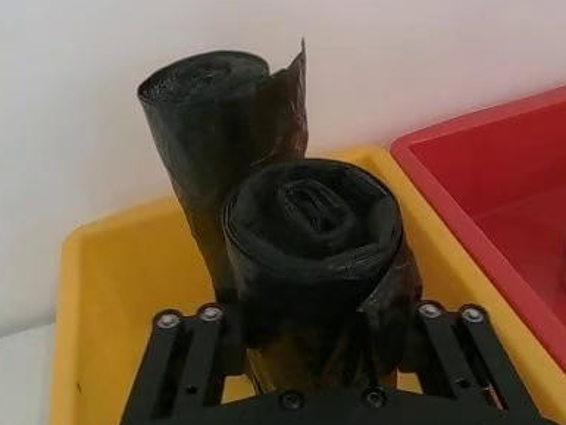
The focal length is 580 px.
Depth of the spot at 431,330 from the viewer? Report lengths in millimetres. Number only. 150
Distance from the spot at 563,283 to the spot at 382,100? Report lengths in millimetres. Number only. 149
At what distance from the camera does the spot at 81,246 appear? Report lengths in millimetres. Number only. 326
Is the spot at 382,100 more remote from the camera than the spot at 110,40? yes
